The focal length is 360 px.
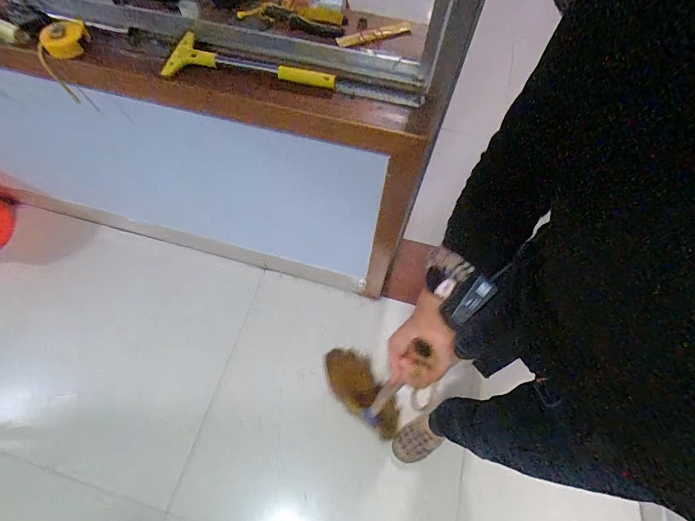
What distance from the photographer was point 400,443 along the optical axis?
3.563ft

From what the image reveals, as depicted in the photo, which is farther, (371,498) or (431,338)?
(371,498)

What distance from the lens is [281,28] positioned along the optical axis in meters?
0.647

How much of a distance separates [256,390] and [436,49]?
1.055 m

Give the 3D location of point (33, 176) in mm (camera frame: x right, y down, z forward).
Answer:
(-990, -266, 1118)

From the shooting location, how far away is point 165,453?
1.090 meters

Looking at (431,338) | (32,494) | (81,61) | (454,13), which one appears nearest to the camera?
(431,338)

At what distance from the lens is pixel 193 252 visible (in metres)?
1.367

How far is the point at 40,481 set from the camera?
1035 millimetres

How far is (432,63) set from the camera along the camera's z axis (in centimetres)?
57.9

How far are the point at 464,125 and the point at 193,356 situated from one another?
3.570ft

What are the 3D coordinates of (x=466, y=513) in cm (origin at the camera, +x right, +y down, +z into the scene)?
(38.0, 80.4, 113.0)

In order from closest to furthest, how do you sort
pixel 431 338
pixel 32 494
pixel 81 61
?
pixel 431 338, pixel 81 61, pixel 32 494

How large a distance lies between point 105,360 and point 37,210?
753 millimetres

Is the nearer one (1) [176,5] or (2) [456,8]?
(2) [456,8]

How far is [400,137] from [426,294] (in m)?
0.286

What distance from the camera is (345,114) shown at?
0.601 m

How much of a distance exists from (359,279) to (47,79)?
3.085 feet

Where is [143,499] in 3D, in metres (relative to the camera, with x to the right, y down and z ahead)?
(-0.607, 0.715, 1.055)

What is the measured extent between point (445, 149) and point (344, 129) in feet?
1.224

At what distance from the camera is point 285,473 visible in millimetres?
1102

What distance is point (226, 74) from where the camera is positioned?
607mm

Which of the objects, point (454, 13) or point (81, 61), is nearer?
point (454, 13)
